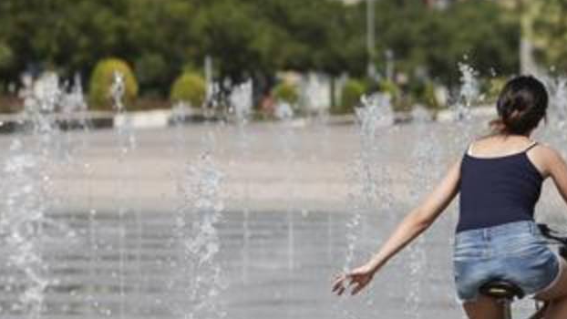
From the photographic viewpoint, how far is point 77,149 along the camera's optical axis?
66.6 metres

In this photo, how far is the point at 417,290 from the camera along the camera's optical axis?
22.5 m

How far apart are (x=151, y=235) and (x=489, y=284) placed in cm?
2068

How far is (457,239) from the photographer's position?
33.5 feet

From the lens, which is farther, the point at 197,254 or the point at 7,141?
the point at 7,141

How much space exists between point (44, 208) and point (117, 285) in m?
14.8

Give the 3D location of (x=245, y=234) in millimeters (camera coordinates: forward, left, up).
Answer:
(31156, 356, -708)

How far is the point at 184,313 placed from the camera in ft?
66.5

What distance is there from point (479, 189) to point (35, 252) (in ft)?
61.6

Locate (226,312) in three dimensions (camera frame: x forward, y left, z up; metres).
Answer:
(20.43, 0.35, -0.94)

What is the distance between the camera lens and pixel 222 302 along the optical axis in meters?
21.3

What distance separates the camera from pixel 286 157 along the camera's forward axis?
61328 mm

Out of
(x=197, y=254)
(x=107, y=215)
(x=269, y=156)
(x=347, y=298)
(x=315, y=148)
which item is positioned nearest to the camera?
(x=347, y=298)

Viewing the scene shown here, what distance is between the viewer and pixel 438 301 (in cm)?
2146

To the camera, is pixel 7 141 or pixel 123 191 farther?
pixel 7 141

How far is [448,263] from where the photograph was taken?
26.1 meters

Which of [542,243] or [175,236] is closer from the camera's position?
[542,243]

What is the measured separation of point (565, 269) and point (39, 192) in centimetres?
3311

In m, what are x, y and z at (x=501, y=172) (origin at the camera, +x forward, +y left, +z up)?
(10.23, -0.68, -0.04)

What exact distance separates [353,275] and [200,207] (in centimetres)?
3066

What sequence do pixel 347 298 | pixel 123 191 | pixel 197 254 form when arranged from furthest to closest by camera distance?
1. pixel 123 191
2. pixel 197 254
3. pixel 347 298

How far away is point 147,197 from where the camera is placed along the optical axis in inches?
1598

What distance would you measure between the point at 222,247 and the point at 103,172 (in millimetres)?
22446
